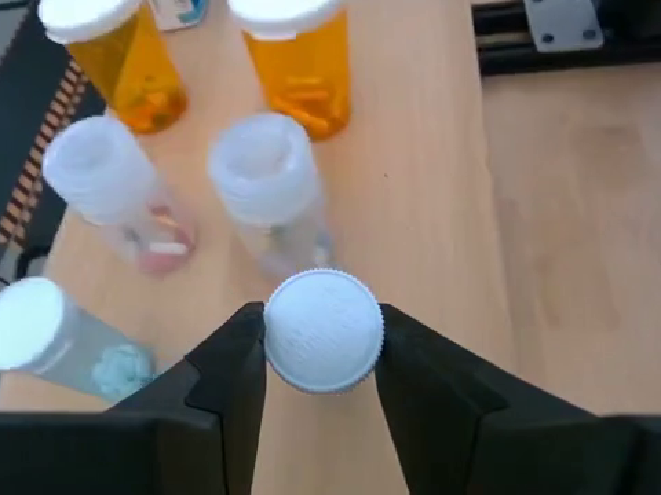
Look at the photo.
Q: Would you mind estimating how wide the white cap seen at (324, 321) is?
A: 24 millimeters.
